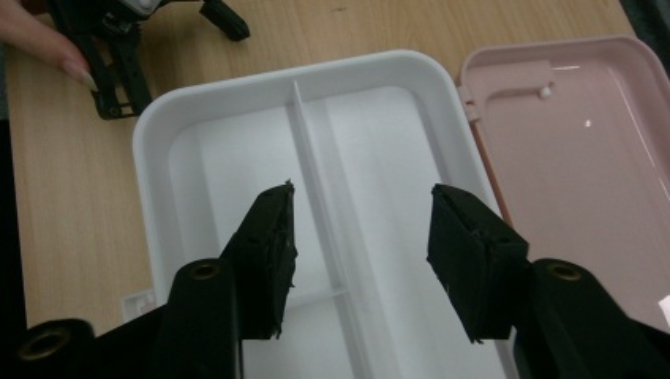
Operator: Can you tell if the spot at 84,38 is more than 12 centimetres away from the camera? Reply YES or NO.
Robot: YES
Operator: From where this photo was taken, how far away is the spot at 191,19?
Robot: about 31.8 centimetres
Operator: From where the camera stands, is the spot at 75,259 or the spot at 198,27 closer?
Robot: the spot at 75,259
